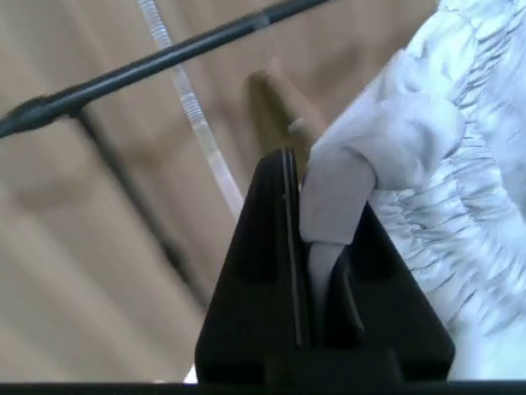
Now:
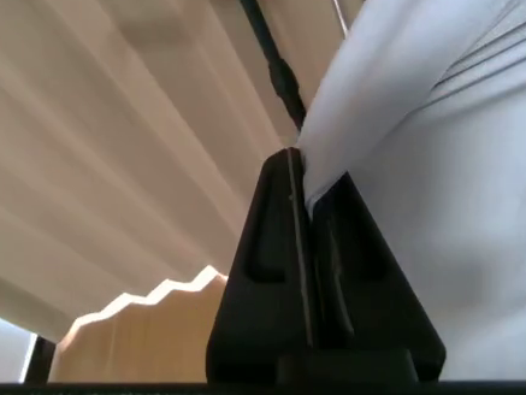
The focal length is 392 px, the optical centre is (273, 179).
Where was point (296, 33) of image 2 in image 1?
[180, 196]
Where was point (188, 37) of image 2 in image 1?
[78, 207]
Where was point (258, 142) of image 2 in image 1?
[150, 288]
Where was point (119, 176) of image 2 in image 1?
out of view
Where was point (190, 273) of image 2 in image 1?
out of view
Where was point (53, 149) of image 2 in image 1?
out of view
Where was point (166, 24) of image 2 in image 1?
[56, 198]
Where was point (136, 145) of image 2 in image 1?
[20, 305]
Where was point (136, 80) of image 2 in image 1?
[23, 246]
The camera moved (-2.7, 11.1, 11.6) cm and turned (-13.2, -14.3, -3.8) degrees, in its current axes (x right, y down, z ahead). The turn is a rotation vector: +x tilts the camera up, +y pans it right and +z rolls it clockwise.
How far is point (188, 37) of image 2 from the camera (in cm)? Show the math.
In image 1: (78, 207)
Lens distortion: small
With the camera's turn undone = (78, 207) rotated by (13.2, 14.3, 3.8) degrees = (189, 108)
Disparity in y = 108 − 37 = 71 px
Pixels from centre = 108 − 179 = -71 px
Depth = (focal length × move down − pixels from centre × move ahead) / disparity = (392 × 11.1 − (-71) × 11.6) / 71 = (4351.2 − (-823.6)) / 71 = 5174.8 / 71 = 72.9 cm
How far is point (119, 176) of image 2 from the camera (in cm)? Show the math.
In image 1: out of view, so can't triangulate
Estimated depth ≈ 94.1 cm
